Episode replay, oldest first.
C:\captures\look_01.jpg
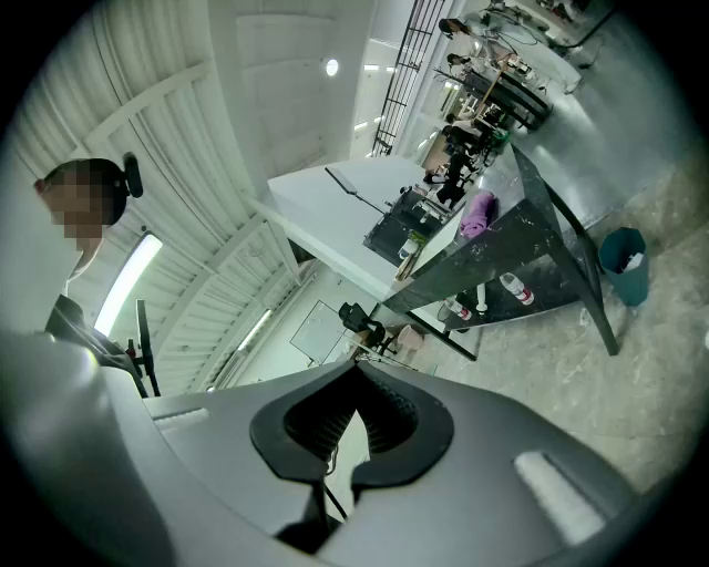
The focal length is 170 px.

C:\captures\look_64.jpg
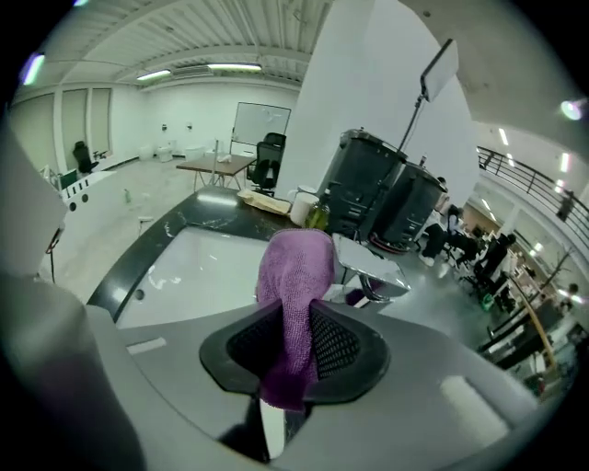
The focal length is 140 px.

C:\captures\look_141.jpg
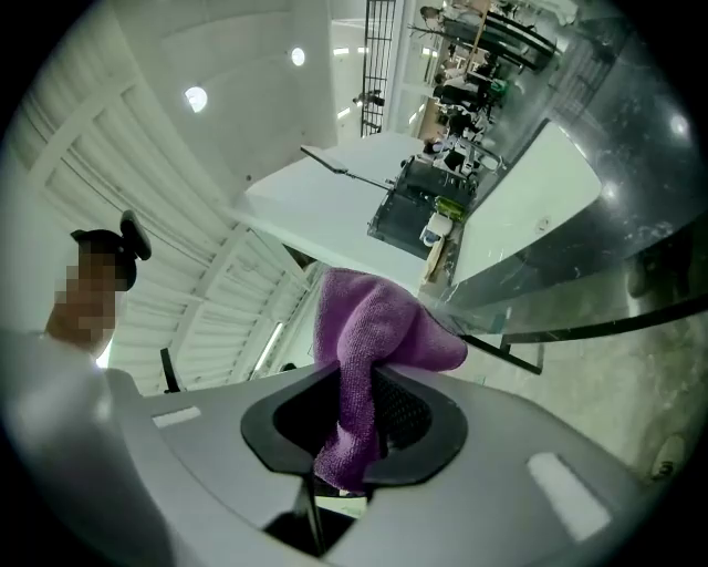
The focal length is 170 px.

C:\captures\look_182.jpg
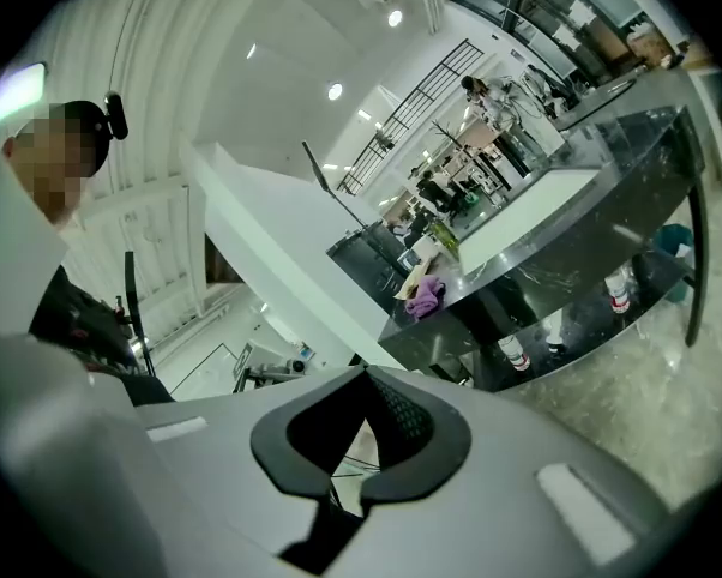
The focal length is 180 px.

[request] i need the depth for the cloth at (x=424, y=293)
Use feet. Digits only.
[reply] 1.4
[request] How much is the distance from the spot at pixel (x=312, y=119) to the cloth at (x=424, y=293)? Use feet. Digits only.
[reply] 21.1
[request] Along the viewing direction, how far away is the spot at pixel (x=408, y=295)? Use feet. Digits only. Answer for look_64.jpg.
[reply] 3.4
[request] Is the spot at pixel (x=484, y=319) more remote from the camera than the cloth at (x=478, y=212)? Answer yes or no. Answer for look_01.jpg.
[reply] Yes
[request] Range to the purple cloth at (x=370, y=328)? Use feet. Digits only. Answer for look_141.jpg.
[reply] 0.3
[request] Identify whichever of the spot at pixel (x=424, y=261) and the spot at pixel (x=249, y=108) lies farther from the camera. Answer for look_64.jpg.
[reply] spot at pixel (x=249, y=108)
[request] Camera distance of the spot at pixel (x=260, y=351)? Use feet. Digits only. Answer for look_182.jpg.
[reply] 0.8
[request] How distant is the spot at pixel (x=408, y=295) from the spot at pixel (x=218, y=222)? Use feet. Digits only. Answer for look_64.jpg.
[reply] 5.1
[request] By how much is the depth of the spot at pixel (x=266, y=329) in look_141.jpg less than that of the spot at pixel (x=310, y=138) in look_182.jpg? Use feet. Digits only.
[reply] 4.8
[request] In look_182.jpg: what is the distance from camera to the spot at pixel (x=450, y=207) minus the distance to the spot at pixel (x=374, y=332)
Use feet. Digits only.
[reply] 7.6
